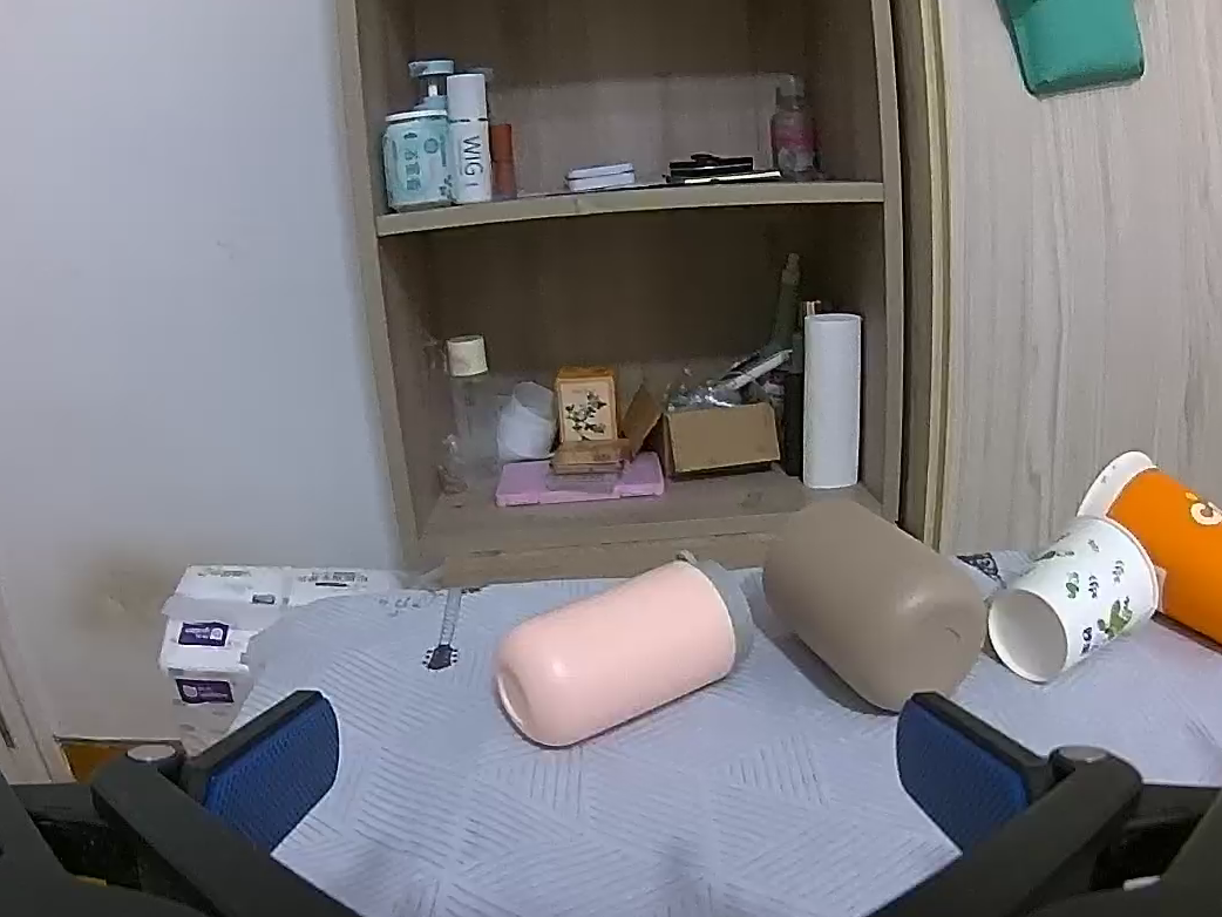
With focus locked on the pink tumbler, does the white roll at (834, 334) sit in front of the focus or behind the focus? behind the focus
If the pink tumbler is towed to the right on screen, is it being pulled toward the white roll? yes
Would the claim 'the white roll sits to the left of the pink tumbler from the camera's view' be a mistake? yes
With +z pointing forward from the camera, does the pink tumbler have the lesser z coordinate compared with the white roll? yes
